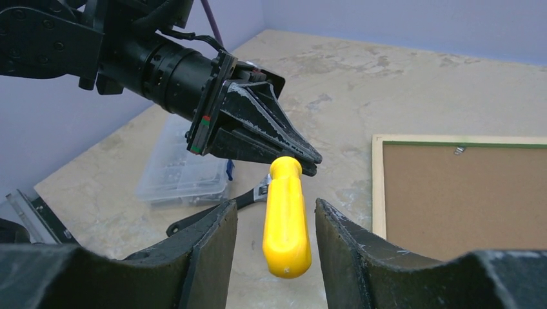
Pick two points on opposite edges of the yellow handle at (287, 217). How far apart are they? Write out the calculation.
Real span ≈ 1.7 cm
Opposite edges: (265, 220), (306, 215)
Span in the image = √((306 − 265)² + (220 − 215)²) = 41 px
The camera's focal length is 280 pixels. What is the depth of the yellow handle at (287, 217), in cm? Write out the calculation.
Distance from the camera = focal length × real span / span in the image = 280 × 1.7 / 41 = 11.6 cm
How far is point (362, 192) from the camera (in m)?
0.38
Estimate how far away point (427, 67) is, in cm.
56.1
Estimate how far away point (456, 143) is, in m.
0.39
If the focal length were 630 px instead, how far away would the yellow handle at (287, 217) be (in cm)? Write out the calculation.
Distance from the camera = focal length × real span / span in the image = 630 × 1.7 / 41 = 26.1 cm
